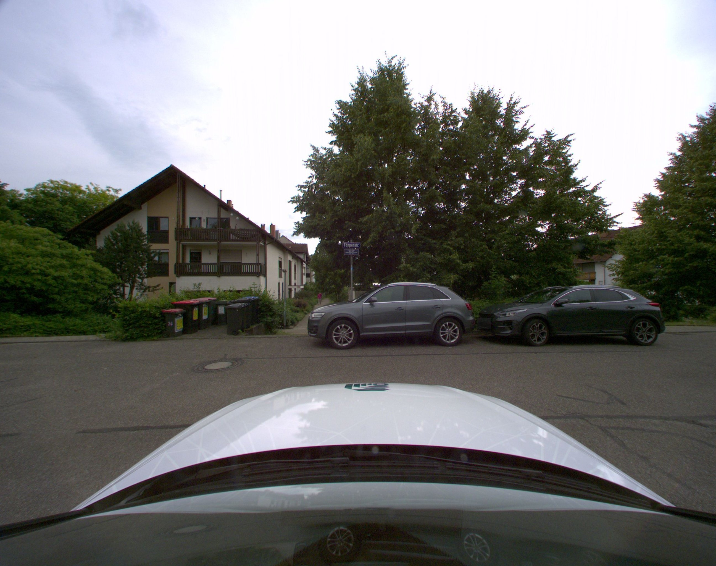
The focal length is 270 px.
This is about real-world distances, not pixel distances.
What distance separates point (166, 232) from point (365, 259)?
1987cm

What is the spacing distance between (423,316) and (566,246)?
27.7ft

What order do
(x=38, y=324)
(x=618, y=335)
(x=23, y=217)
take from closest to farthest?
1. (x=618, y=335)
2. (x=38, y=324)
3. (x=23, y=217)

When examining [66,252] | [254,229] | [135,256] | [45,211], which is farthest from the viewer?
[45,211]

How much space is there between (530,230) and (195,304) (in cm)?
1255

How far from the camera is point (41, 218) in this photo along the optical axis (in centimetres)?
2741

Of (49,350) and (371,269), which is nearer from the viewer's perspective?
(49,350)

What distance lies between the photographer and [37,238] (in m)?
12.2

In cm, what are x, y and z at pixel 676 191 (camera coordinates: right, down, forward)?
(1681, -475, 1439)

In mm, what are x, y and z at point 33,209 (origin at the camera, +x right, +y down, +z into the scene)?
(-32875, -7025, 26723)

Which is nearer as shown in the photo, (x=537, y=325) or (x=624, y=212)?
(x=537, y=325)

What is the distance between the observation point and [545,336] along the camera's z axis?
21.5 feet

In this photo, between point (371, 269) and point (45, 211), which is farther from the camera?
point (45, 211)

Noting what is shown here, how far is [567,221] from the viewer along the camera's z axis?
11439mm

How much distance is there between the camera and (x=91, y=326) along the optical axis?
498 inches

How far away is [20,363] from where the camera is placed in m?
5.40

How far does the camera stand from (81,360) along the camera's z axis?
5.61 metres

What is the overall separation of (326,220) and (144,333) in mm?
6826

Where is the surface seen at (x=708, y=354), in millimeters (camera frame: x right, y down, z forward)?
(7163, 1505, 5554)

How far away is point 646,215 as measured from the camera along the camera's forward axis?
50.3 ft

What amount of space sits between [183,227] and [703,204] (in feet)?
109

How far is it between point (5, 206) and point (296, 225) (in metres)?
31.3

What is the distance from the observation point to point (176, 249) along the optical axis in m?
22.8
